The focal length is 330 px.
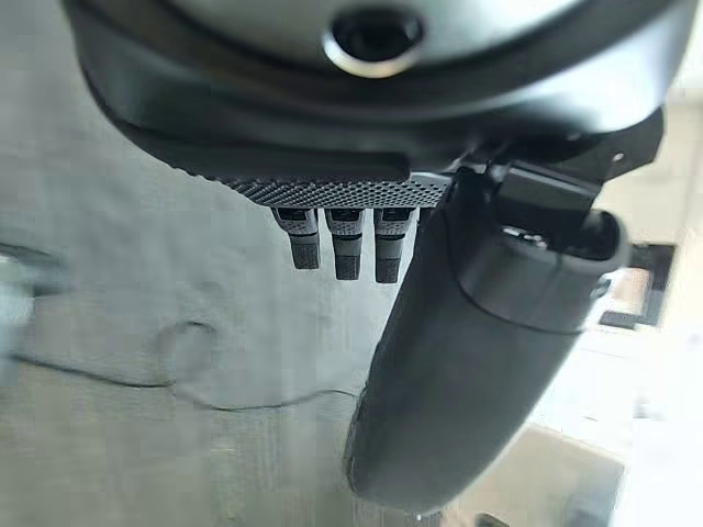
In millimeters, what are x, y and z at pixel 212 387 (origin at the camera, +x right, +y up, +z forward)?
(-319, -224, 683)

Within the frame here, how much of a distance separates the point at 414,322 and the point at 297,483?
41.89 inches

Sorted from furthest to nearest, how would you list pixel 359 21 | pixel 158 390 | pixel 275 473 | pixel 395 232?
pixel 275 473 > pixel 158 390 > pixel 395 232 > pixel 359 21

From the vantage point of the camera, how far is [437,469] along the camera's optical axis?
0.077 metres

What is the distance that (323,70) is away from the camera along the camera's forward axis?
0.046m

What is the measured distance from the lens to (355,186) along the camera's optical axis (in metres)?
0.087

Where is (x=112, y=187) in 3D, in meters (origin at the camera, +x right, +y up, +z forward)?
(-0.390, 0.137, 0.507)

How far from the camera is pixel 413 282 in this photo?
6.6 centimetres

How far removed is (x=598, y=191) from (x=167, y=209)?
2.123 feet

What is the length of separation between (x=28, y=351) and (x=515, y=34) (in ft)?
2.185

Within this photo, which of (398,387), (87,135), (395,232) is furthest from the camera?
(87,135)

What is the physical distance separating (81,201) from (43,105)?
127 millimetres

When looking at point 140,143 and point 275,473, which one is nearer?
point 140,143

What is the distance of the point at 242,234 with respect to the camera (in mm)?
677

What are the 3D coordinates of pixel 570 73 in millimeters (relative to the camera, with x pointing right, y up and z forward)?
(25, 26, 42)

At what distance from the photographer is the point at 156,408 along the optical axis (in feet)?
1.996

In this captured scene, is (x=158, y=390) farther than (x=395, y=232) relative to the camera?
Yes

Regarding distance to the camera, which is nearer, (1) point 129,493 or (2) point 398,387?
(2) point 398,387

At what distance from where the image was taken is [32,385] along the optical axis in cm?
47.2

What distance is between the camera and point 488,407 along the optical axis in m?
0.067

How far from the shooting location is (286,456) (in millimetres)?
884

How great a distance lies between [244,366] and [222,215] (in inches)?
12.81

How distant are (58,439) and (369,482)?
66.3 centimetres
